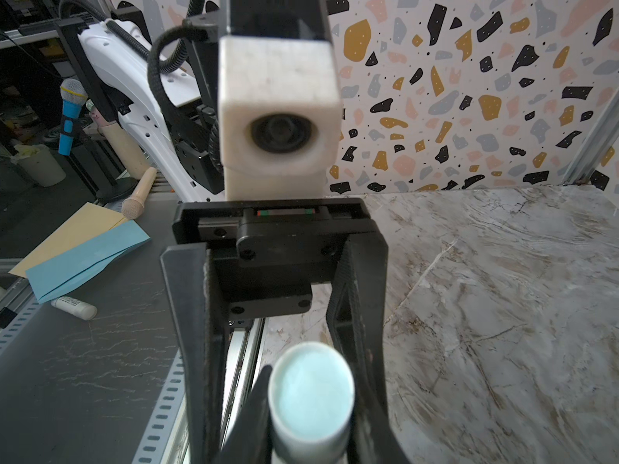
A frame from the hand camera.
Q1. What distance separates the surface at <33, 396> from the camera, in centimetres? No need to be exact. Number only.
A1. 41

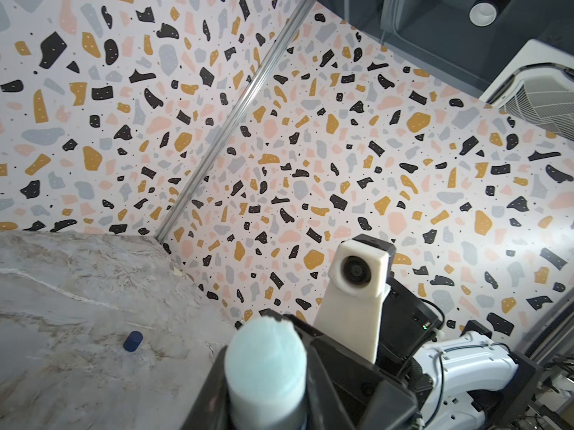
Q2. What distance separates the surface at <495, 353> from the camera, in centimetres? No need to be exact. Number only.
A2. 36

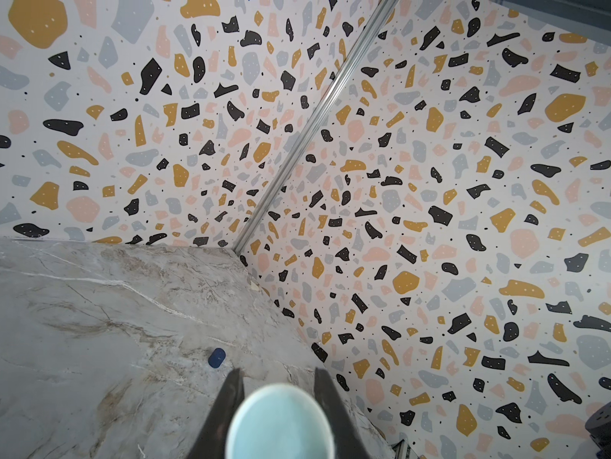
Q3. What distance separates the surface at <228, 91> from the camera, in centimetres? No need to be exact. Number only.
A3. 58

